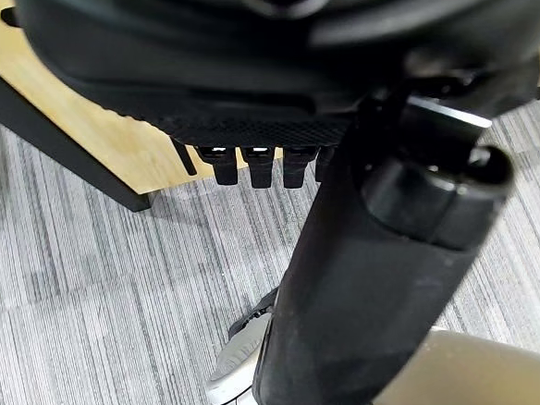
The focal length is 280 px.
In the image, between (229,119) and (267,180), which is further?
(267,180)

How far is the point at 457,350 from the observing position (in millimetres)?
192

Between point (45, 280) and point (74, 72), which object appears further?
point (45, 280)

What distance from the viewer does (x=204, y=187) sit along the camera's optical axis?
0.69 metres

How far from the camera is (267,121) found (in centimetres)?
6.8

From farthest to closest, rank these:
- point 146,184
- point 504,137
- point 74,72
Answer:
point 504,137 > point 146,184 > point 74,72

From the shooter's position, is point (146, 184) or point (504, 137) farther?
point (504, 137)

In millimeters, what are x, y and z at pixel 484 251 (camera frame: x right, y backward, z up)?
(551, -695, -127)

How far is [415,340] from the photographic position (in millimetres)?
65

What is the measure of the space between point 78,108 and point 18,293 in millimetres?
524

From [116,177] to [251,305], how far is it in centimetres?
37.8

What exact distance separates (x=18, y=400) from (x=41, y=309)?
184 mm

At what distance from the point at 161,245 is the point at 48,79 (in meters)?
0.42

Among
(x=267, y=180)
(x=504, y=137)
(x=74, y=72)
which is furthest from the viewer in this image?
(x=504, y=137)

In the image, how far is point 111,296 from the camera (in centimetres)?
61.4

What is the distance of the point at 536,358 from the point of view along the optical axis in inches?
6.41

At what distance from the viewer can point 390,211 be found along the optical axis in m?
0.05

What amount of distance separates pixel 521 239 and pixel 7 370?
1.24 m

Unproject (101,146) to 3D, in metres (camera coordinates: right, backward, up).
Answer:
(-0.238, -0.410, 0.078)

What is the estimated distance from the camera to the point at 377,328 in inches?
2.57

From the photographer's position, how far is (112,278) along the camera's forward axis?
624 millimetres

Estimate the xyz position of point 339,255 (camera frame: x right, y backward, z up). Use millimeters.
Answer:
(16, -61, -12)

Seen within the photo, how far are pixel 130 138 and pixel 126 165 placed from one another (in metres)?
0.09
